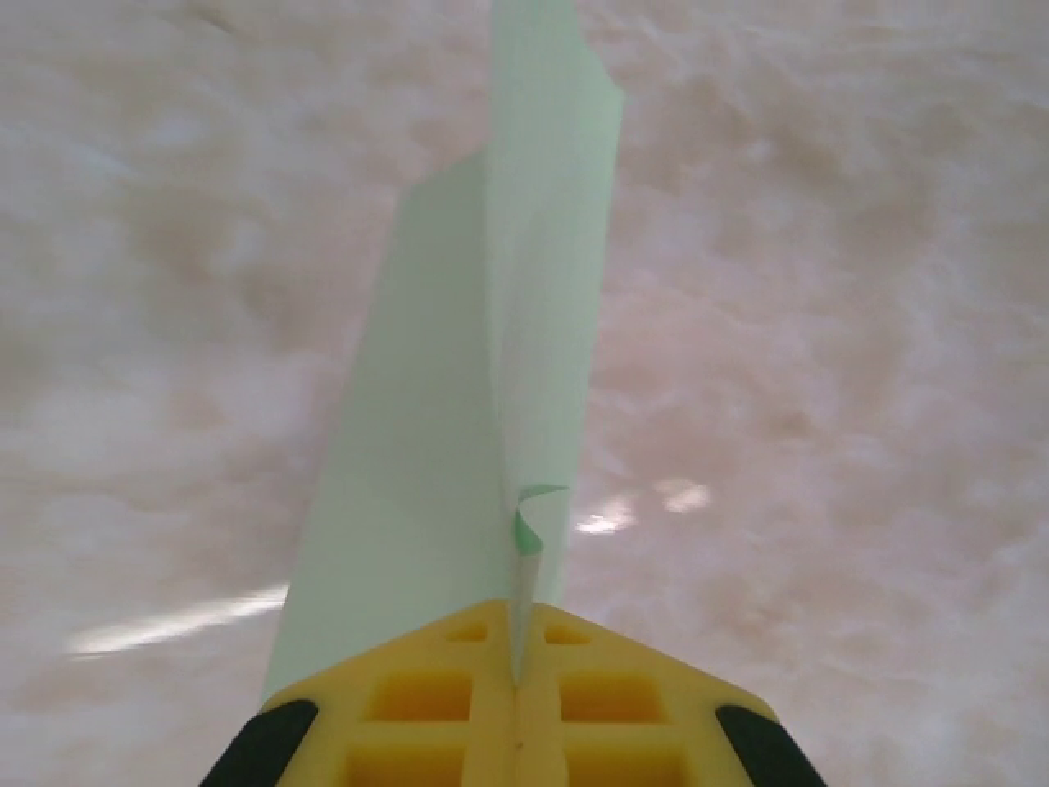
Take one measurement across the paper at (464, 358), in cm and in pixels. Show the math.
Actual size ≈ 9.3 cm
Opposite edges: (366, 334), (586, 388)
Apparent size = sqrt((586 - 366)^2 + (388 - 334)^2) = 227 px
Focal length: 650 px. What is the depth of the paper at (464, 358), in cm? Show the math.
Depth = focal length * actual size / apparent size = 650 * 9.3 / 227 = 26.6 cm
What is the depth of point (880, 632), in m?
0.270
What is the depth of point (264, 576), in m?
0.236
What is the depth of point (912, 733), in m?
0.265
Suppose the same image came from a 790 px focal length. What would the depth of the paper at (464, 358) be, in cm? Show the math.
Depth = focal length * actual size / apparent size = 790 * 9.3 / 227 = 32.4 cm
